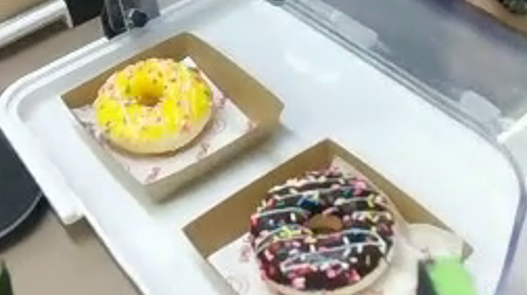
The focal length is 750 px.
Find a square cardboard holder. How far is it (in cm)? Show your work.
Position in the image: (247, 114)
Opposite edges: (99, 155), (243, 70)
Size in pixels = √((243 - 99)² + (155 - 70)²) = 167 px
True size ≈ 13.5 cm
Distance = focal length × true size / size in pixels = 750 × 13.5 / 167 = 60.6 cm
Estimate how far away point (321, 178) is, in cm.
48.6
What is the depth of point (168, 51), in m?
0.66
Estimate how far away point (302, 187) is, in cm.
48.3
